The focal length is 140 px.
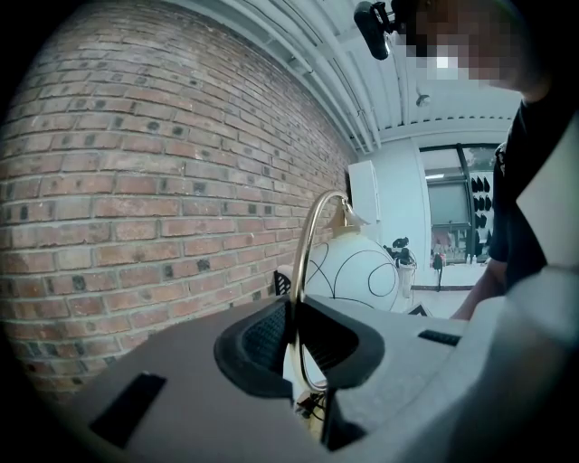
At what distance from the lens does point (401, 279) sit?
1.056m

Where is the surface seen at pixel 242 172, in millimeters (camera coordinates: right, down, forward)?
(-180, -219, 476)

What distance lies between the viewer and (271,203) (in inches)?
23.15

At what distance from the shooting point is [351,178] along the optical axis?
1.388 metres

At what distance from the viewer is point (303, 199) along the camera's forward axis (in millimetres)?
780

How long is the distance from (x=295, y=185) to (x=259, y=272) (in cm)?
48.3

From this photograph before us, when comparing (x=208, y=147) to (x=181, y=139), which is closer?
(x=181, y=139)

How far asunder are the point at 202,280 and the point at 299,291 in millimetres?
393

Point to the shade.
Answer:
[353,269]

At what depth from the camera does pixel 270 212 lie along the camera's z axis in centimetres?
57.9

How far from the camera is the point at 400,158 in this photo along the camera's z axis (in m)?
1.827

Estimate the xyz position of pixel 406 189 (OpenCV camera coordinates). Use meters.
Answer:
(1.942, -0.682, 1.830)

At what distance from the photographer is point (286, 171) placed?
2.194 ft

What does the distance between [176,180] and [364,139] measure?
233.1cm

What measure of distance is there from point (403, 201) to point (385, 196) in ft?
0.995

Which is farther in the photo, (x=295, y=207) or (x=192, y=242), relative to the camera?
(x=295, y=207)

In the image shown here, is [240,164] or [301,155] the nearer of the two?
[240,164]

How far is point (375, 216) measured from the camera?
1263 mm
